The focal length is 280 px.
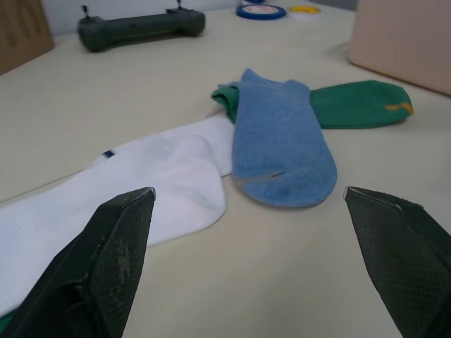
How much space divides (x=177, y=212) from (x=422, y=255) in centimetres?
14.7

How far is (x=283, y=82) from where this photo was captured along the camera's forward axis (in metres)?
0.340

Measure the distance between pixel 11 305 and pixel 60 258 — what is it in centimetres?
12.0

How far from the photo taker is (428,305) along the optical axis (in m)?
0.061

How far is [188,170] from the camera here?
213 mm

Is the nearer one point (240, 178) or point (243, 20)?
point (240, 178)

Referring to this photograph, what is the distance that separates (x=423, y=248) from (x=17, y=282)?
186 millimetres

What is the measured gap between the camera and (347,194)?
0.321 feet

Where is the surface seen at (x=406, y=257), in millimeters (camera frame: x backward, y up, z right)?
(-67, -22, 44)

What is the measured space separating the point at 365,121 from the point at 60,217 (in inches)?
10.91

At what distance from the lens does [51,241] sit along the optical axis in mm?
171

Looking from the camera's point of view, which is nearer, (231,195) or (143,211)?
(143,211)

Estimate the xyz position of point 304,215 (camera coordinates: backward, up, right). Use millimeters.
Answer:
(-192, -33, 55)

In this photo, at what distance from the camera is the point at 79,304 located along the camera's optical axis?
0.184ft

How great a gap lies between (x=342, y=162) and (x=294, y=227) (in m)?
0.087

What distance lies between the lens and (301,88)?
323 millimetres

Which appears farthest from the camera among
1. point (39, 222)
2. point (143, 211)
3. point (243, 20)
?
point (243, 20)

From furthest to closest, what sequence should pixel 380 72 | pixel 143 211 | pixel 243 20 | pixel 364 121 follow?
pixel 243 20 > pixel 380 72 > pixel 364 121 > pixel 143 211

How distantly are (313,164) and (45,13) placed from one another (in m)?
0.464

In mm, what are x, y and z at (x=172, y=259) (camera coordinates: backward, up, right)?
(-168, -55, -31)

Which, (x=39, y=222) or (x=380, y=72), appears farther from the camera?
(x=380, y=72)

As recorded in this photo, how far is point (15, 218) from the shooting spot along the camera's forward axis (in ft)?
0.605

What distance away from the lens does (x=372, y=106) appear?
296mm
